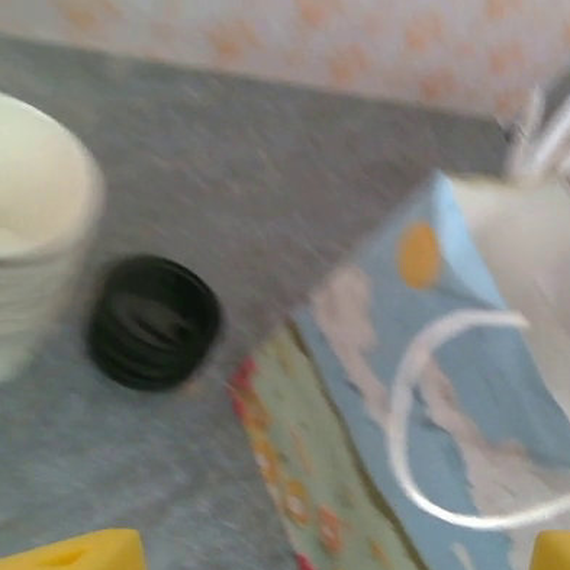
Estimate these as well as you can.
Tell me if the black lid at (154, 328) is wider than 10 cm. No.
Estimate the camera's range to the black lid at (154, 328). 39.5 cm.
